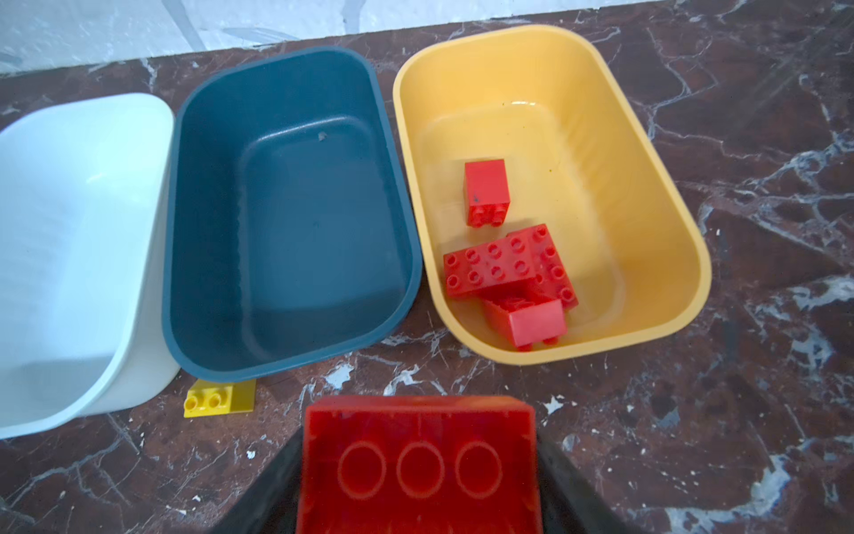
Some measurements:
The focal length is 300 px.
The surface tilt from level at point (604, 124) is 86°.
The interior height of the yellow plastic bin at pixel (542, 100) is 6.4 cm.
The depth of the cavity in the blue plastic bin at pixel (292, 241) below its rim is 6.3 cm.
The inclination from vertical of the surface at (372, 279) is 89°.
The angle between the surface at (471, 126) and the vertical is 84°.
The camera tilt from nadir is 22°.
